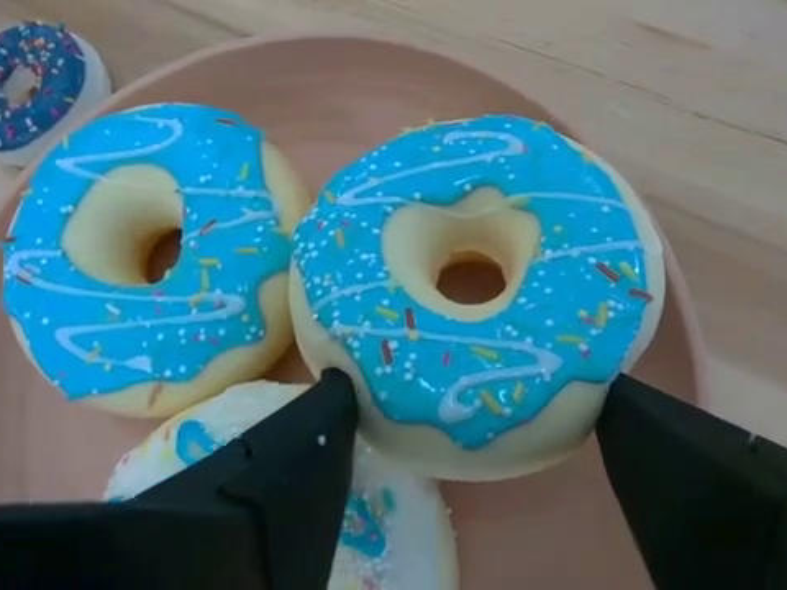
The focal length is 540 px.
* **in-plane offset from the gripper axis to the pink plate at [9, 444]:** 13.5 cm to the left; 4.1 cm down
* **end effector tip to the big donut at [482, 376] distance:** 1.6 cm
* **jaw tip to the blue-iced donut at [35, 51] distance:** 17.9 cm
* **fingertips to the pink plate along approach axis:** 3.6 cm
